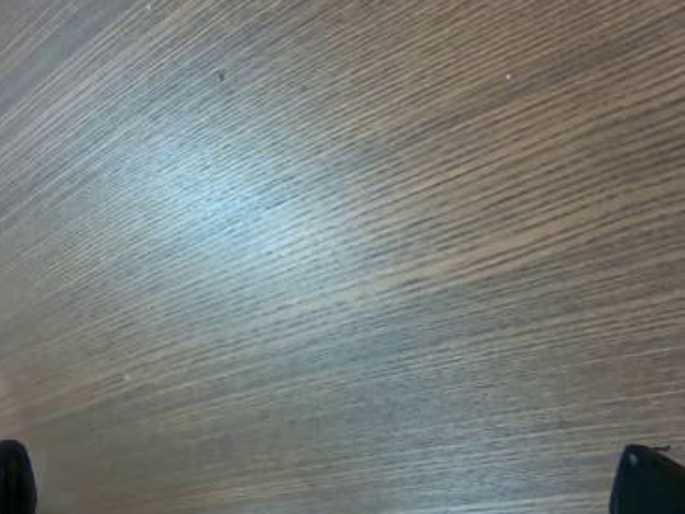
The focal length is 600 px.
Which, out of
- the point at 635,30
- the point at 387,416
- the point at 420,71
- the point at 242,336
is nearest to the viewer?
the point at 635,30

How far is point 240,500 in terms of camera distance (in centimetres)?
28.2

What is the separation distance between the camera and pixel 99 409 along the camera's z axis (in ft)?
1.017

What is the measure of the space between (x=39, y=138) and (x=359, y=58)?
0.556 feet

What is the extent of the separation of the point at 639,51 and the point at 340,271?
122 millimetres

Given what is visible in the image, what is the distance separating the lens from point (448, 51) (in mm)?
197

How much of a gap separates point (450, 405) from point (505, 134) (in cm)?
10.0

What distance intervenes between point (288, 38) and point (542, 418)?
0.163 m

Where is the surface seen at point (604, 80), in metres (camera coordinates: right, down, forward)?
(0.078, -0.052, 0.181)

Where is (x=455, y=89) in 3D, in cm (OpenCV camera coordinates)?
(3.7, -5.5, 19.9)

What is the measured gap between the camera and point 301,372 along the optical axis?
0.821 ft

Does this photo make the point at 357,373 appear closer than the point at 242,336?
Yes

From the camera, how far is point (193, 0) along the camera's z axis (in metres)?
0.232

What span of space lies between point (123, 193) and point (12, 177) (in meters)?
0.075

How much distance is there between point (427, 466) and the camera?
23.6 cm

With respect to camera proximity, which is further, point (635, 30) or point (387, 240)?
point (387, 240)

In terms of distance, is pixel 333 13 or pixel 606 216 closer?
pixel 606 216

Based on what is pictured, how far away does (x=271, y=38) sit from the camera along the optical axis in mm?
222

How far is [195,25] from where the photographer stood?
235 mm

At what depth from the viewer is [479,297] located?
0.212 meters

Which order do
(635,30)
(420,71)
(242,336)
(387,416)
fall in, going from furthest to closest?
(242,336) > (387,416) > (420,71) > (635,30)

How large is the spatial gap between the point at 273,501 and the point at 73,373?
0.419ft

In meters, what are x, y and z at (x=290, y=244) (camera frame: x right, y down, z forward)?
(-0.021, -0.005, 0.239)
